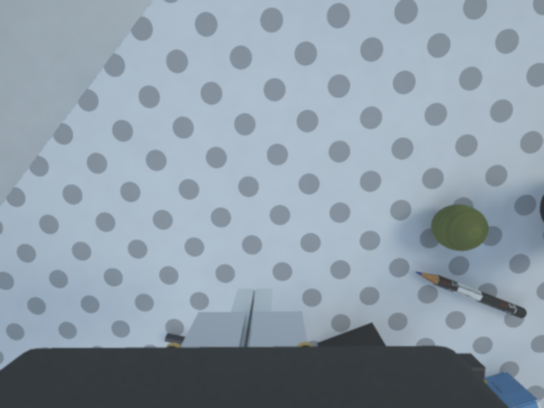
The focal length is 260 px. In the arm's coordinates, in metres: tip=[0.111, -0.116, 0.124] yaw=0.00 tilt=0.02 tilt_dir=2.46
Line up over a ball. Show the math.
Ball: at (459, 227)
Going straight down, the gripper lands at: (267, 231)
Offset right in the image ~ 0.154 m
Offset up in the image ~ 0.012 m
Image right, in the arm's axes = (cos(yaw), sin(yaw)) = (cos(0.00), sin(0.00)) = (1.000, 0.000)
Image up, in the arm's axes = (-sin(yaw), cos(yaw)) = (0.000, 1.000)
Move = offset right * image right + offset up * image up = 0.154 * (1.000, 0.000) + 0.012 * (0.000, 1.000) = (0.154, 0.012) m
New position = tip + move = (0.111, -0.116) + (0.154, 0.012) = (0.265, -0.104) m
Distance to move = sqrt(0.154**2 + 0.012**2) = 0.154 m
Lined up before moving (within 0.02 m)? 0.154 >= 0.02, so no
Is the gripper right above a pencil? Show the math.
Pencil: at (475, 294)
Going straight down, the gripper lands at: (267, 231)
Offset right in the image ~ 0.194 m
Offset up in the image ~ -0.059 m
Image right, in the arm's axes = (cos(yaw), sin(yaw)) = (cos(0.00), sin(0.00)) = (1.000, 0.000)
Image up, in the arm's axes = (-sin(yaw), cos(yaw)) = (0.000, 1.000)
Move = offset right * image right + offset up * image up = 0.194 * (1.000, 0.000) + (-0.059) * (0.000, 1.000) = (0.194, -0.059) m
New position = tip + move = (0.111, -0.116) + (0.194, -0.059) = (0.305, -0.175) m
Distance to move = sqrt(0.194**2 + (-0.059)**2) = 0.203 m
Lined up (within 0.02 m)? 0.203 >= 0.02, so no
